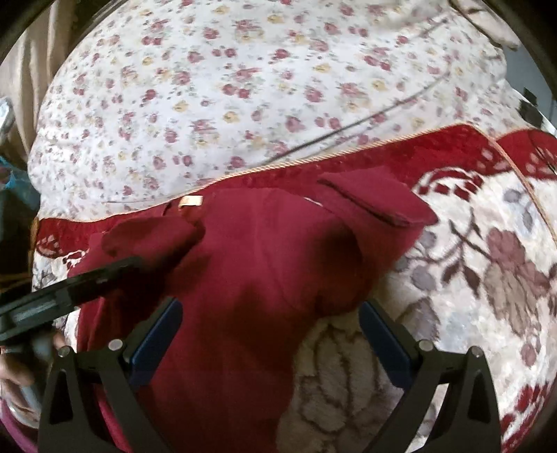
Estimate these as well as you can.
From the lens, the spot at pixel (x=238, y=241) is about 229 mm away.
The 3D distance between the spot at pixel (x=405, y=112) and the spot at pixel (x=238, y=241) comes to 345 mm.
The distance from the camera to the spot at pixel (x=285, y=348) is 153 mm.
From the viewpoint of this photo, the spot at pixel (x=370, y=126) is 288 mm away.
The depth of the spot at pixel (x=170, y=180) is 373 mm.
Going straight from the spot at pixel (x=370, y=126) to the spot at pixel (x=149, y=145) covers 402 mm.
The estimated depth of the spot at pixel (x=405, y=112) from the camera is 262 mm.
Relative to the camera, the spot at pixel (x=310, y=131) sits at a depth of 306 mm.
